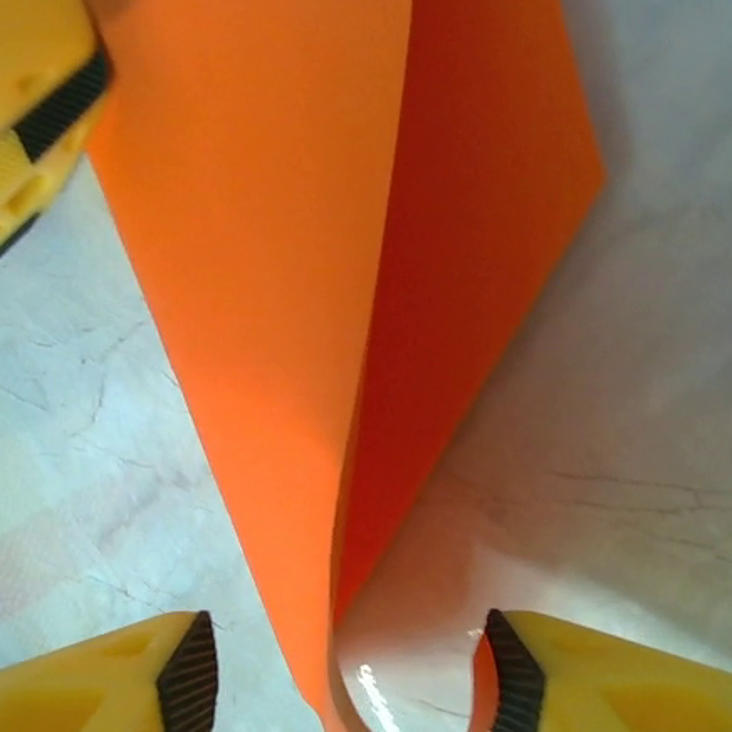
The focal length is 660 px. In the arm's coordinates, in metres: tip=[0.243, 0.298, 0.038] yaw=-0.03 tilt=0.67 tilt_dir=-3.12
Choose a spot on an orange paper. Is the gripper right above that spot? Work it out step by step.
Orange paper: pixel (351, 178)
Where the gripper would land: (452, 537)
Error right in the image: about -0.019 m
Error up in the image: about 0.058 m
Image right, in the arm's axes = (cos(yaw), sin(yaw)) = (cos(-0.03), sin(-0.03)) = (1.000, -0.030)
Image up, in the arm's axes = (-sin(yaw), cos(yaw)) = (0.030, 1.000)
Move = error right * image right + error up * image up = -0.019 * (1.000, -0.030) + 0.058 * (0.030, 1.000) = (-0.017, 0.059) m
Target = tip + move = (0.243, 0.298) + (-0.017, 0.059) = (0.226, 0.357) m
Distance to move = sqrt((-0.017)^2 + 0.059^2) = 0.061 m
Lined up (within 0.02 m)? 0.061 >= 0.02, so no
